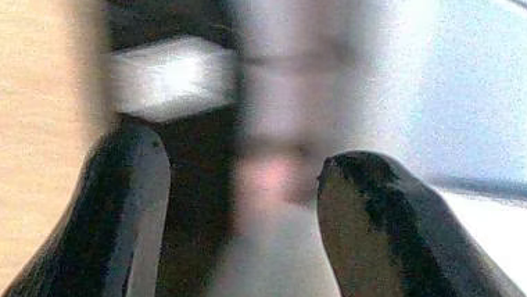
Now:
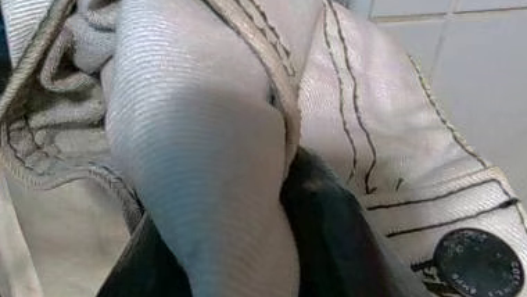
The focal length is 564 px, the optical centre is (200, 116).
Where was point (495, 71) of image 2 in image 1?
out of view
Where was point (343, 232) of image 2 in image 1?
on the gripper
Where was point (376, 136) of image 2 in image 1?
out of view
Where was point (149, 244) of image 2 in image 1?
on the gripper
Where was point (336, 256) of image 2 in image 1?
on the gripper
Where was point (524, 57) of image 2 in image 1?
out of view
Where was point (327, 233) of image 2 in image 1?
on the gripper
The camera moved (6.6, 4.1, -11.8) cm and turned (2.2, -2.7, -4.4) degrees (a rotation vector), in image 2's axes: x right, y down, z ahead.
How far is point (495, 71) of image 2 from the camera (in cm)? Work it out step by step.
Match in image 1: out of view, so can't triangulate
Estimated depth ~ 31.9 cm
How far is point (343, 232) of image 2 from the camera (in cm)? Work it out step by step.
Match in image 1: it moves with the camera, so can't triangulate
Estimated depth ~ 6.4 cm
